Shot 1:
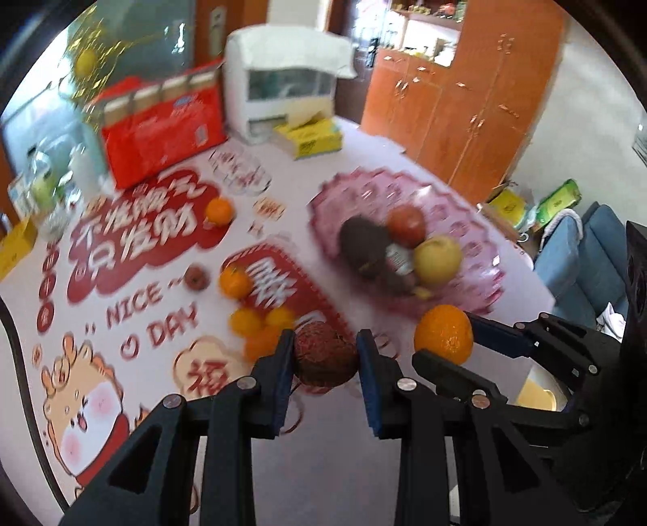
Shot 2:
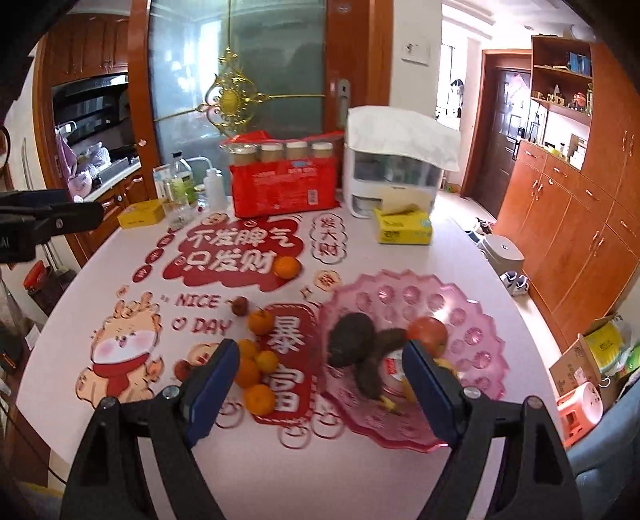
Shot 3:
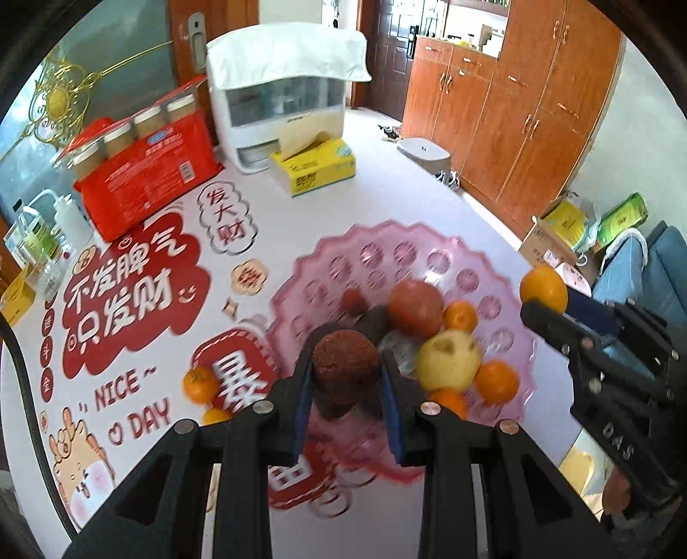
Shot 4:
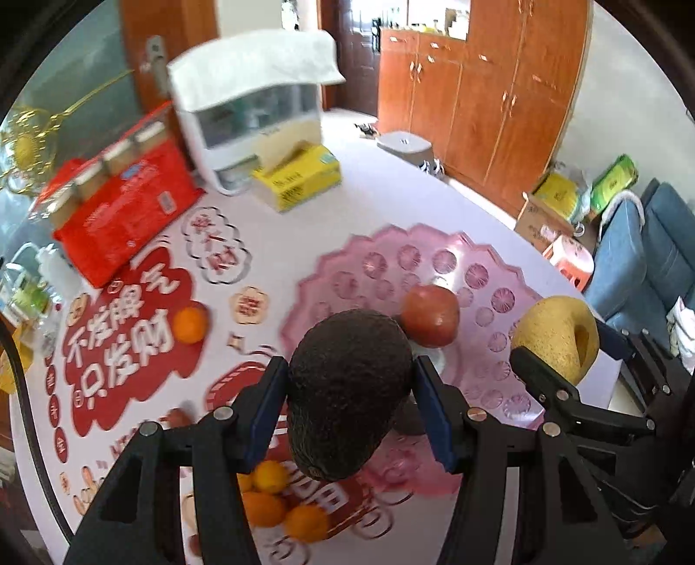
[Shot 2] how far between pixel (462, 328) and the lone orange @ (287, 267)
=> Roughly 12.6 in.
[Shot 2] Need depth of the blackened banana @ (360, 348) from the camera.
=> That's 10.8 in.
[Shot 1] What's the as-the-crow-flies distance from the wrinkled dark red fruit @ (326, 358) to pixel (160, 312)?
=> My estimate is 9.8 in.
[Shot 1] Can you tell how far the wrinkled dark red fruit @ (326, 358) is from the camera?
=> I'd say 4.0 in.
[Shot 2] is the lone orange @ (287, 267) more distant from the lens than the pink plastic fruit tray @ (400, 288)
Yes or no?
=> yes
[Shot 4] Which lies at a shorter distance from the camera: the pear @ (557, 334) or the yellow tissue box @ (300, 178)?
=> The pear is in front.
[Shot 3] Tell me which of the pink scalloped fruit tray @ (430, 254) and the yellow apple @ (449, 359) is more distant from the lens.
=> The farther one is the pink scalloped fruit tray.
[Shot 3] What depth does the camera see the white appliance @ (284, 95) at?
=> It's 14.8 in away.
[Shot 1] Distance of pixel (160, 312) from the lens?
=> That's 10.0 in.
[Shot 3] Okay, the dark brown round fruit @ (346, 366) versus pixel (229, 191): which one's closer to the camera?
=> I'd say the dark brown round fruit @ (346, 366).
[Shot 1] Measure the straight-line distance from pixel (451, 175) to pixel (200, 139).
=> Roughly 69.5 in in a straight line.
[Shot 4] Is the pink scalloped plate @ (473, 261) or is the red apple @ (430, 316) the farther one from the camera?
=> The more distant is the pink scalloped plate.
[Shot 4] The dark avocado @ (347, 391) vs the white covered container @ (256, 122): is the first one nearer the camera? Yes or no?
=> yes
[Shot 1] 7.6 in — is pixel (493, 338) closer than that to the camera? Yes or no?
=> yes
